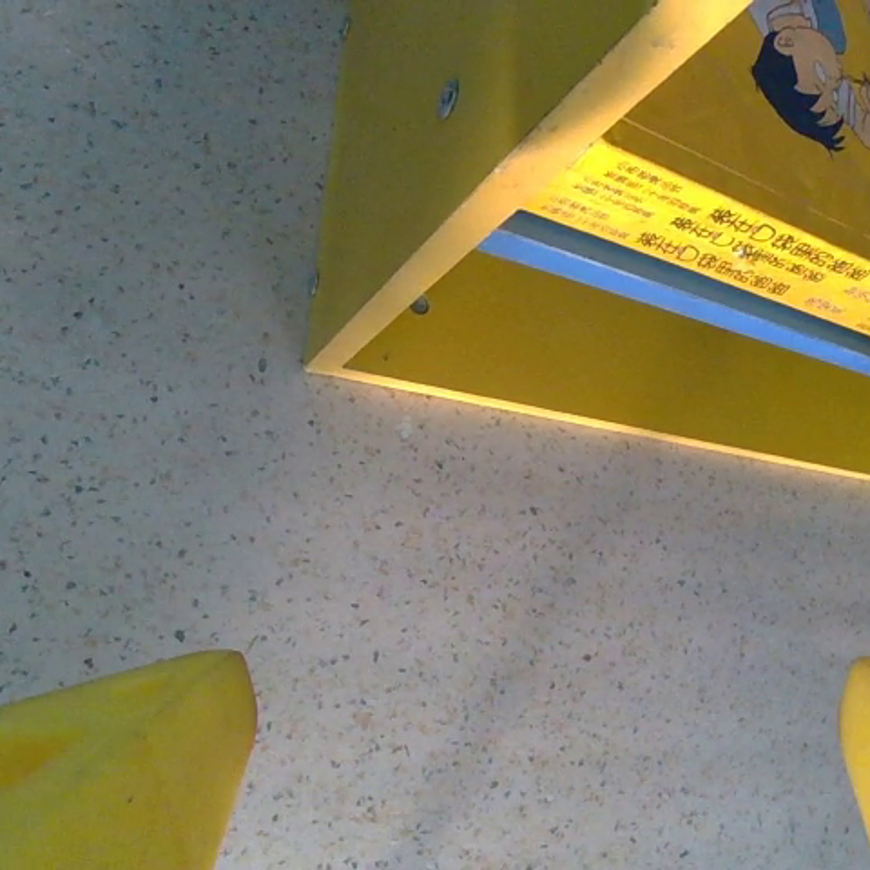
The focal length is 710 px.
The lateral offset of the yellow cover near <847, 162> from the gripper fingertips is 0.081 m to the right.
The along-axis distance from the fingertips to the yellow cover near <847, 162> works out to 0.136 m.
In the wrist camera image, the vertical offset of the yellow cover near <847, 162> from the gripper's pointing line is 0.052 m up.
